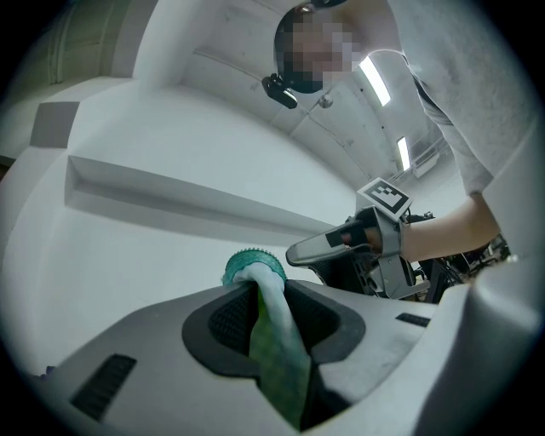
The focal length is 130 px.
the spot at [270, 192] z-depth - 0.73 m
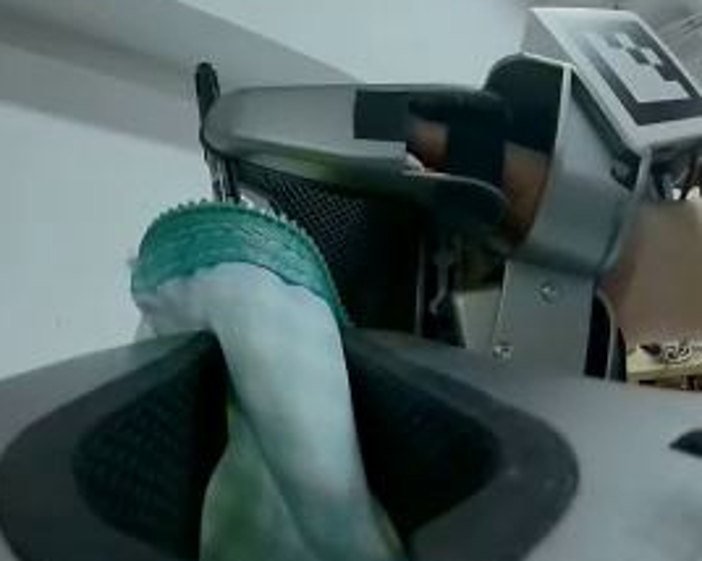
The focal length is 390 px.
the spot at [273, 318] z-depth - 0.11 m
